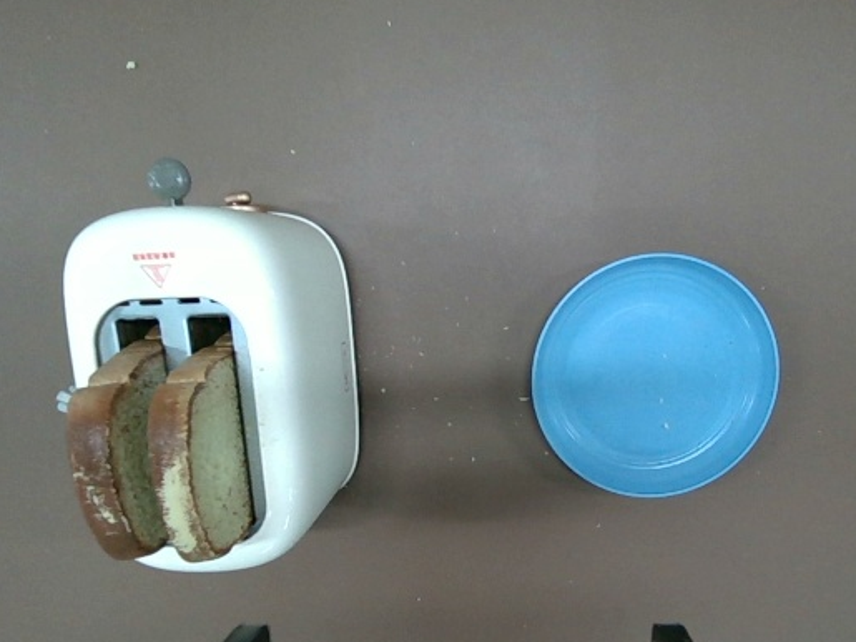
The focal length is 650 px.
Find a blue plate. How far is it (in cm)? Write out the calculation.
Position in the image: (655, 370)
Edges: (566, 464), (744, 286)
Size in the image = √((744 − 566)² + (464 − 286)²) = 252 px
Actual size ≈ 19.8 cm
Depth = focal length × actual size ÷ size in the image = 650 × 19.8 ÷ 252 = 51.1 cm
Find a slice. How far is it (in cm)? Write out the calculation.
Position in the image: (201, 478)
Edges: (186, 361), (210, 557)
Size in the image = √((210 − 186)² + (557 − 361)²) = 197 px
Actual size ≈ 10.4 cm
Depth = focal length × actual size ÷ size in the image = 650 × 10.4 ÷ 197 = 34.3 cm
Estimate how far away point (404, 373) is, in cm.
53.7
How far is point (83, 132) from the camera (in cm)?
49.4
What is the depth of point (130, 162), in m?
0.499
